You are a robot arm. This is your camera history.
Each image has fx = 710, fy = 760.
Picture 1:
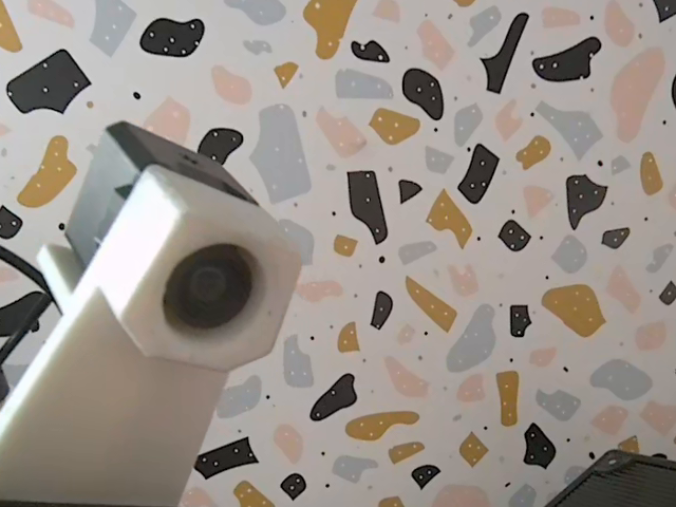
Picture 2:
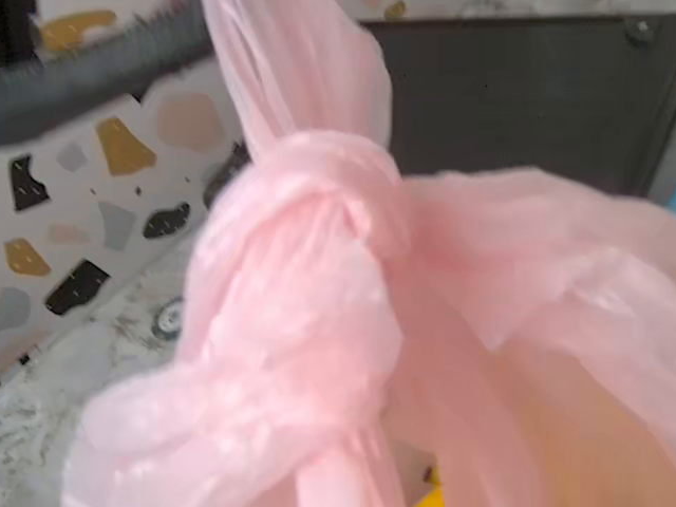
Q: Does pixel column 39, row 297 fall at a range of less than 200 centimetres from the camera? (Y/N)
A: Y
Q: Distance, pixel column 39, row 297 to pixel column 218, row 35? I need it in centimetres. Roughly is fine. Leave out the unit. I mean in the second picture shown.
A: 57
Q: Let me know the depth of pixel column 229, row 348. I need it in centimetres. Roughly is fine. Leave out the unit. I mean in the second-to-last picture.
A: 16
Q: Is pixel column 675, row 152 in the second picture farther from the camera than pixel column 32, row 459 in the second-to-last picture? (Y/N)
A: Y
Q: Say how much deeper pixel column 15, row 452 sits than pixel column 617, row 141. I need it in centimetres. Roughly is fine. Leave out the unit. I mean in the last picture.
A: 12
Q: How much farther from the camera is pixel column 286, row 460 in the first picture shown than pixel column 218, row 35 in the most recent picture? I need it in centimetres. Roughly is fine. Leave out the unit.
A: 45
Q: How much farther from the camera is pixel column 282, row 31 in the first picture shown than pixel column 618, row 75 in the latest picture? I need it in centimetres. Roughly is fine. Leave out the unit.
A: 16
